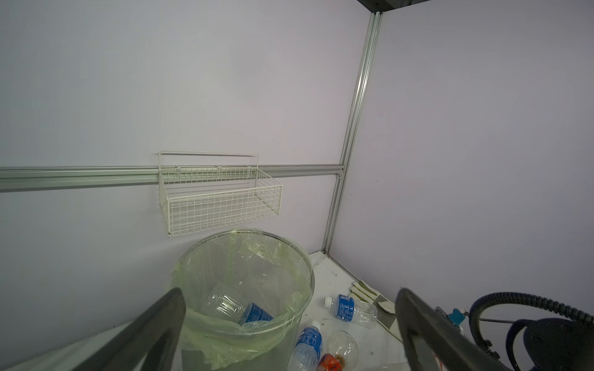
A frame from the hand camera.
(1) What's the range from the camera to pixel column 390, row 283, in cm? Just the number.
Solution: 82.2
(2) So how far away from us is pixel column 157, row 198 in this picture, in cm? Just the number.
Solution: 52.5
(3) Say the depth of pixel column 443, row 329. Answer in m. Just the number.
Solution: 0.071
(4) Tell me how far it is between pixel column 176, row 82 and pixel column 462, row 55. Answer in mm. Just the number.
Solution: 775
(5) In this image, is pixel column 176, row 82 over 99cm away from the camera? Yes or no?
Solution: no
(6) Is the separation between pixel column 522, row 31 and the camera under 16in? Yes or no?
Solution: no
